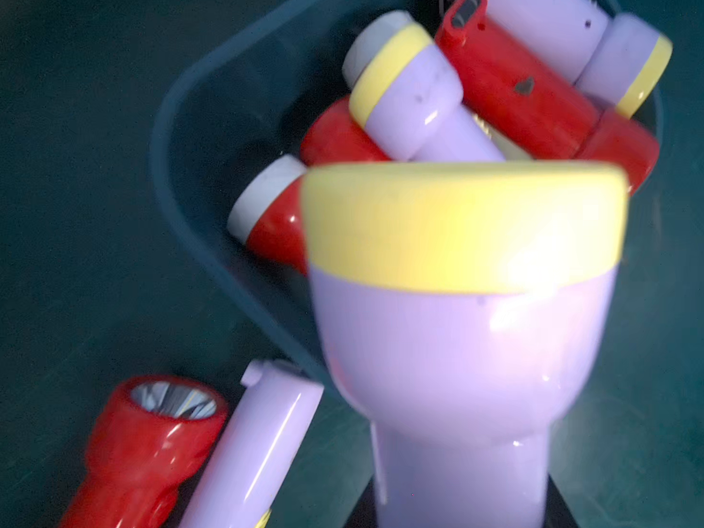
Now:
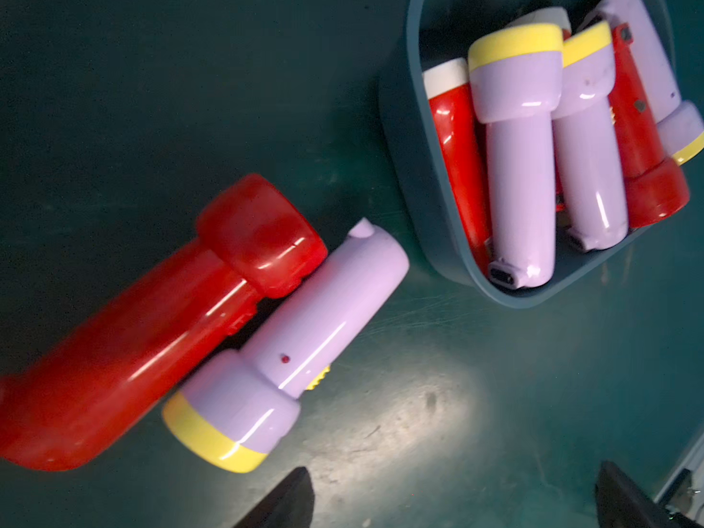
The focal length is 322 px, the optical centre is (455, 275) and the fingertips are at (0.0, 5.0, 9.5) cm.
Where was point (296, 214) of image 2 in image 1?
[155, 413]
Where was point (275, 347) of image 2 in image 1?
out of view
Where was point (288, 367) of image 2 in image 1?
out of view
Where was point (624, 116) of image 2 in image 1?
[510, 105]
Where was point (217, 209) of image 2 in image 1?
[92, 446]
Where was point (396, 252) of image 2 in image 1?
[289, 385]
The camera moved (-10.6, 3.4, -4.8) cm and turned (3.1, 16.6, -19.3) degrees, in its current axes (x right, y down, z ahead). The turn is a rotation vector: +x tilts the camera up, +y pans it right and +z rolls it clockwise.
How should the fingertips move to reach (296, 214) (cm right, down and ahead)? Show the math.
Same point in image 1: (155, 413)
Lens distortion: small
With the camera's turn undone = (155, 413) rotated by (-3.1, -16.6, 19.3) degrees = (-161, 323)
Parallax in x = -161 - 296 = -457 px
Pixels from centre = -161 - 455 = -616 px
Depth = (focal length * move right - pixels from centre * move ahead) / parallax = (322 * (-10.6) - (-616) * (-4.8)) / (-457) = (-3413.2 - 2956.8) / (-457) = -6370 / (-457) = 13.9 cm
Right of the camera = (x - centre x) * depth / focal length = (296 - 455) * 13.9 / 322 = -6.9 cm
Down from the camera = (y - centre y) * depth / focal length = (214 - 275) * 13.9 / 322 = -2.6 cm
From the fingertips = (right, down, depth) - fingertips = (-6.9, -2.6, 13.9) - (0.0, 5.0, 9.5) = (-6.9, -7.6, 4.4) cm
If I closed now, would that point be between the fingertips? no
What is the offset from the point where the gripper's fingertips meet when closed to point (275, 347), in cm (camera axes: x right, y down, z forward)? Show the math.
Same point in image 1: out of view, so can't triangulate
Depth by eye: about 14.8 cm
Right of the camera: about -8.2 cm
Down from the camera: about 3.1 cm
From the fingertips = (right, down, depth) - fingertips = (-8.2, 3.1, 14.8) - (0.0, 5.0, 9.5) = (-8.2, -1.9, 5.3) cm
If I closed now, would that point be between the fingertips? no
